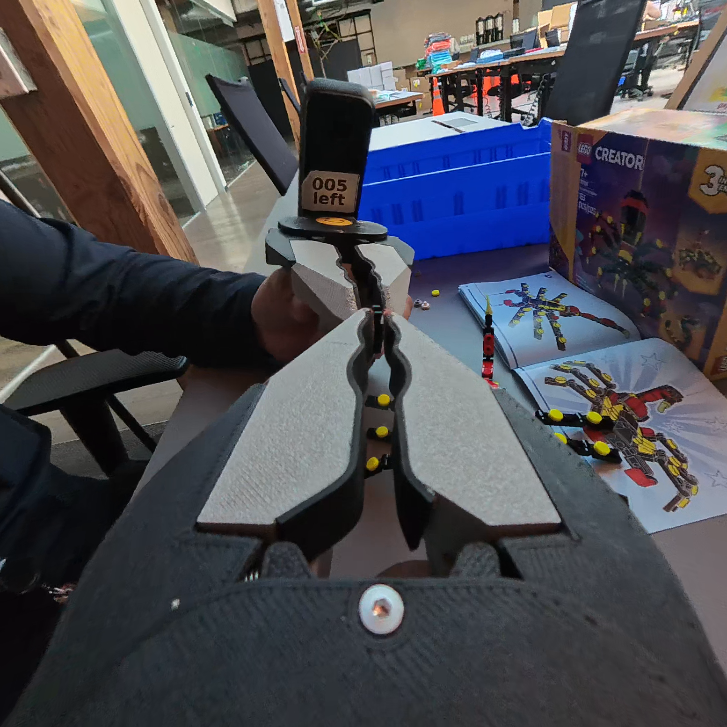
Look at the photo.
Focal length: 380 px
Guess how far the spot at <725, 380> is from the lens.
0.236 m
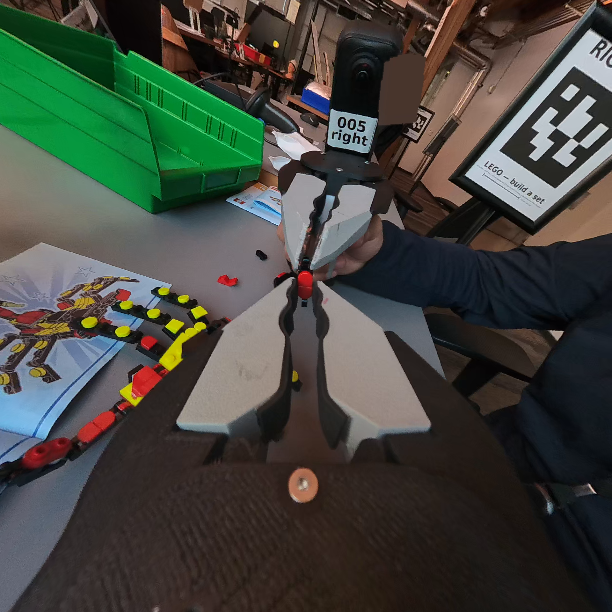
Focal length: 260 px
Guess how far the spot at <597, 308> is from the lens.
0.293 m
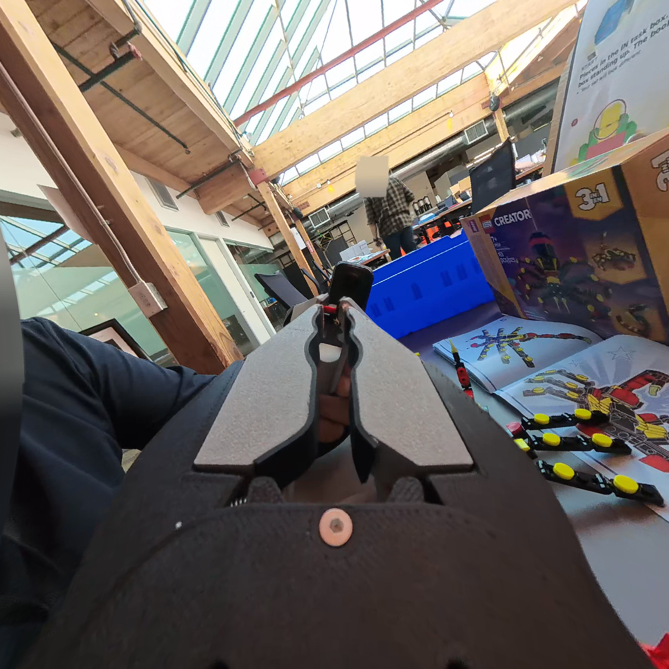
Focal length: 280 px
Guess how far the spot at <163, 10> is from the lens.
3.108 m
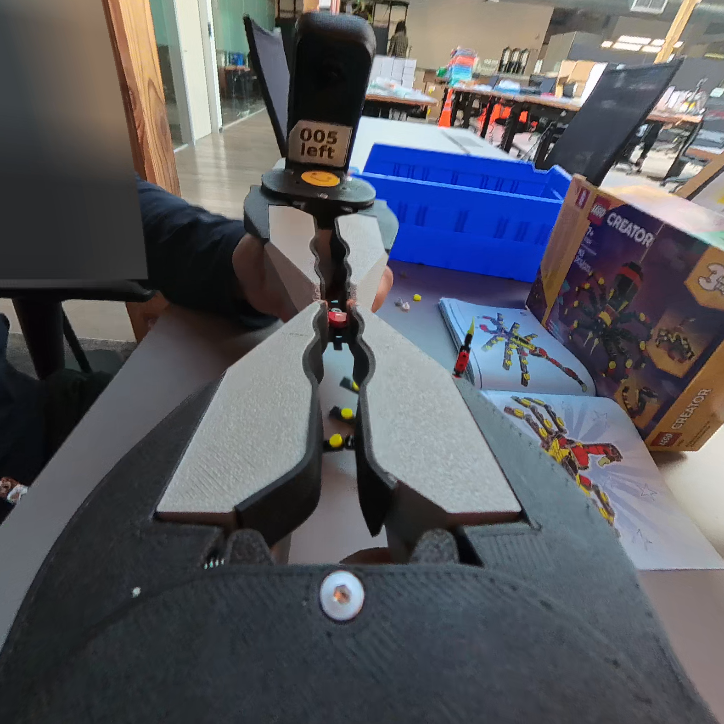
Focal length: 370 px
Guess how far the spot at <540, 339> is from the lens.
0.368 m
